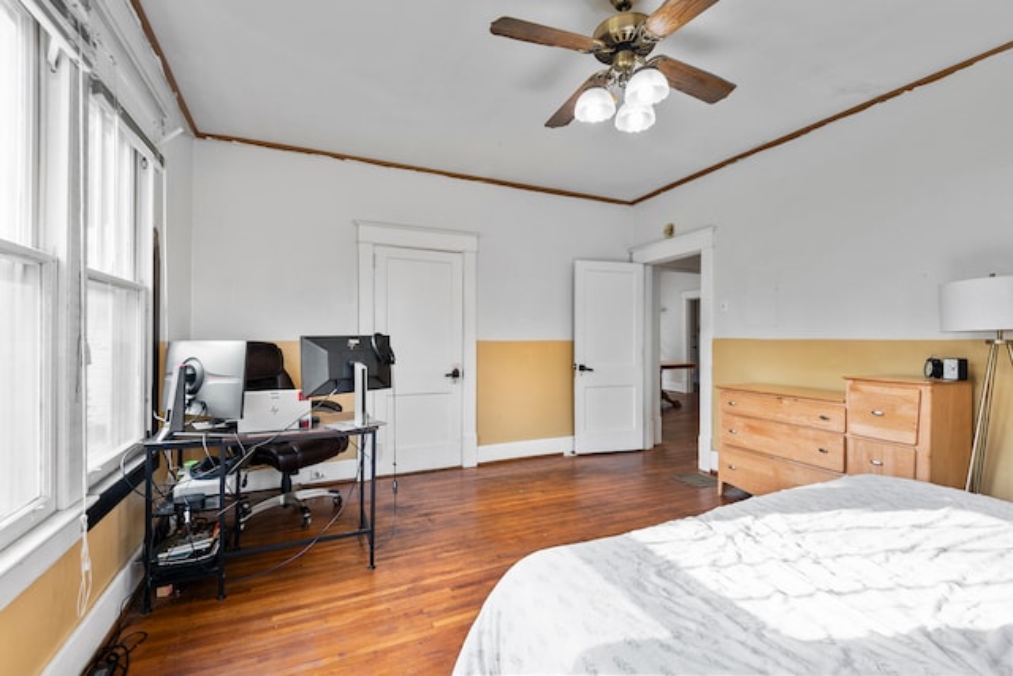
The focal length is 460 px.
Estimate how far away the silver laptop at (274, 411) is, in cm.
235.0
